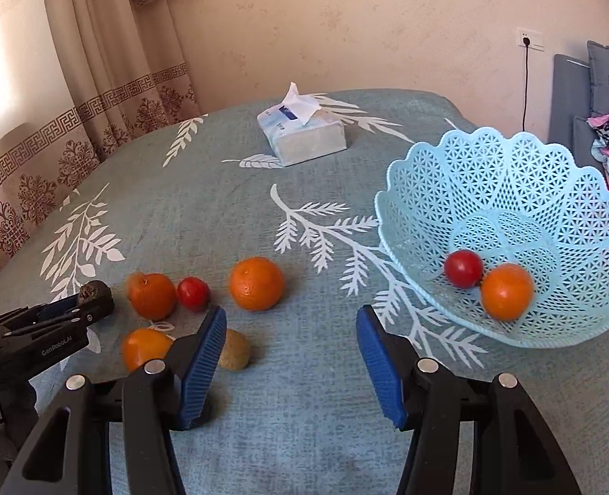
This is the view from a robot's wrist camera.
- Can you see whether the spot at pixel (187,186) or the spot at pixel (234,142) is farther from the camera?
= spot at pixel (234,142)
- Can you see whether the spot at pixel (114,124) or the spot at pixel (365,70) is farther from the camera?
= spot at pixel (365,70)
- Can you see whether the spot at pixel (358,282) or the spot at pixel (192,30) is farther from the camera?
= spot at pixel (192,30)
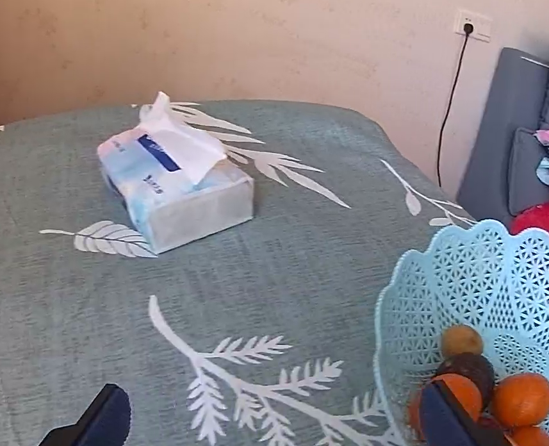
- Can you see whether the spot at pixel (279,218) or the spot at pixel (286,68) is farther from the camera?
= spot at pixel (286,68)
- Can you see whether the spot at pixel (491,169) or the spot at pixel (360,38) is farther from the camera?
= spot at pixel (491,169)
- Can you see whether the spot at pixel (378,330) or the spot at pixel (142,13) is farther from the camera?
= spot at pixel (142,13)
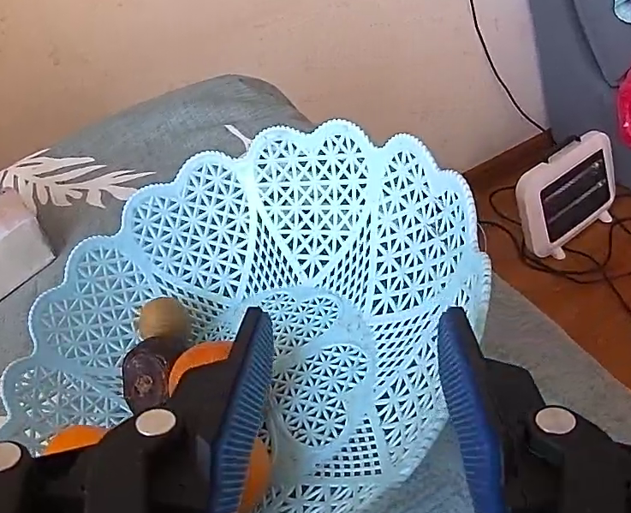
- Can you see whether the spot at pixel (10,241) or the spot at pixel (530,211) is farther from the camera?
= spot at pixel (530,211)
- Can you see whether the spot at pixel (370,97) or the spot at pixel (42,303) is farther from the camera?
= spot at pixel (370,97)
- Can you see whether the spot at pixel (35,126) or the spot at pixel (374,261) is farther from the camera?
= spot at pixel (35,126)
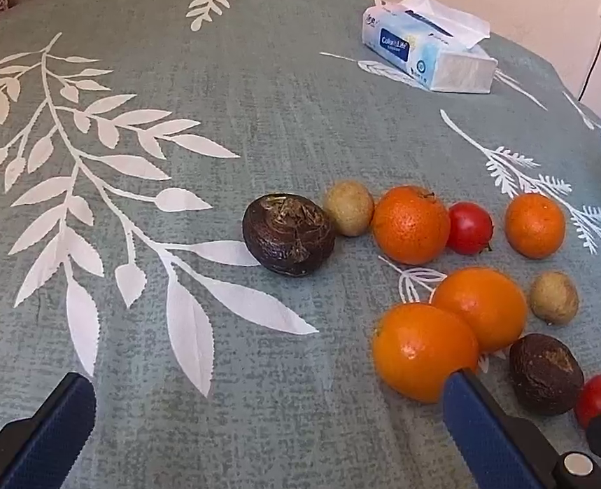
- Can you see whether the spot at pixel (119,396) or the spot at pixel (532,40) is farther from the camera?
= spot at pixel (532,40)
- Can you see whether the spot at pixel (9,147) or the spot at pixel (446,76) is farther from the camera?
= spot at pixel (446,76)
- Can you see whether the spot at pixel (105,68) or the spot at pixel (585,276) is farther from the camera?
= spot at pixel (105,68)
